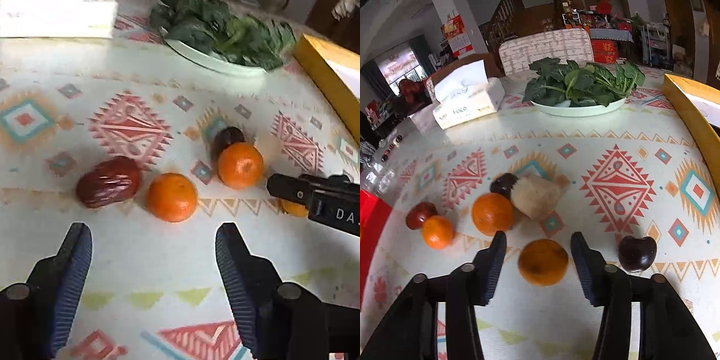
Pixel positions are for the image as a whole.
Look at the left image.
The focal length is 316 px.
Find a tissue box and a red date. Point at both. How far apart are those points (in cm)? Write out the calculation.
Tissue box: pixel (58, 5), depth ≈ 31.4 cm
Red date: pixel (108, 187), depth ≈ 19.6 cm
Difference in the image plane ≈ 20.0 cm
Depth difference = 31.4 - 19.6 = 11.8 cm
Distance = sqrt(difference in the image plane^2 + depth difference^2) = sqrt(20.0^2 + 11.8^2) = 23.2 cm
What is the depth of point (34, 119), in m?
0.252
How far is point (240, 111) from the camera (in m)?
0.335
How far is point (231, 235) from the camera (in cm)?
10.4
